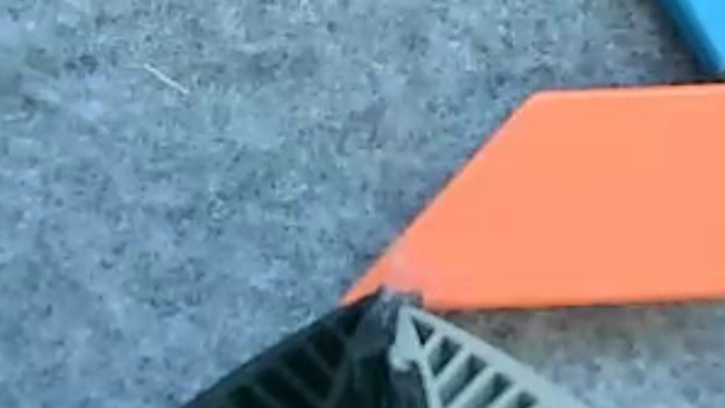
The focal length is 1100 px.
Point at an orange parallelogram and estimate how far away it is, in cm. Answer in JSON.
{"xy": [611, 196], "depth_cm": 12.7}
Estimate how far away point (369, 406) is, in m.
0.116
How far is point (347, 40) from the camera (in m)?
0.138
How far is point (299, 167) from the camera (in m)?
0.137
